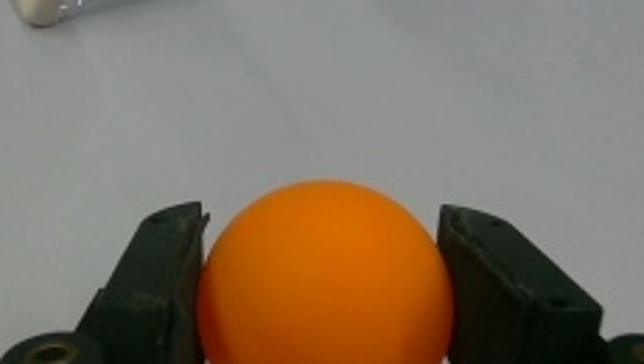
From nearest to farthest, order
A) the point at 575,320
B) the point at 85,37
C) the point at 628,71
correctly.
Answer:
the point at 575,320 → the point at 85,37 → the point at 628,71

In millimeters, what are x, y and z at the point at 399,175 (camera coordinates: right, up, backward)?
(25, 2, -202)

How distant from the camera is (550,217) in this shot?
204 millimetres

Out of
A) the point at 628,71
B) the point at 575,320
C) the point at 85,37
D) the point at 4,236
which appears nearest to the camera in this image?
the point at 575,320

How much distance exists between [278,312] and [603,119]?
19.7 centimetres

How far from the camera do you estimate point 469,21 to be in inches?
10.24

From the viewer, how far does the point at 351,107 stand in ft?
0.712

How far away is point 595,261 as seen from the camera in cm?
19.6

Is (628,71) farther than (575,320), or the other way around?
(628,71)

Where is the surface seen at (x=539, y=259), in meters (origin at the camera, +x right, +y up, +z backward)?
(0.029, -0.010, -0.084)

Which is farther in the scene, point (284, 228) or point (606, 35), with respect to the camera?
point (606, 35)

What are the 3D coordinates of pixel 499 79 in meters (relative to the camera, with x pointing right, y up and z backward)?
(0.067, 0.038, -0.240)

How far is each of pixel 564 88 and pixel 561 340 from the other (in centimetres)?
19.2

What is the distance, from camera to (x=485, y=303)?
0.270 feet

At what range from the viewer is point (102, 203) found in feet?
0.571

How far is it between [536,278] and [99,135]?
5.89 inches

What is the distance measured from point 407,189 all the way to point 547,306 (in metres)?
0.128

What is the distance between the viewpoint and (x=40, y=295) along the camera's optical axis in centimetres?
15.3

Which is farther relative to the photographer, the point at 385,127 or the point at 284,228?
the point at 385,127

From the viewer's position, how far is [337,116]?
0.213 m

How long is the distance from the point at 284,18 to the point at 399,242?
0.172 meters

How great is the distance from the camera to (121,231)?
17.0 cm
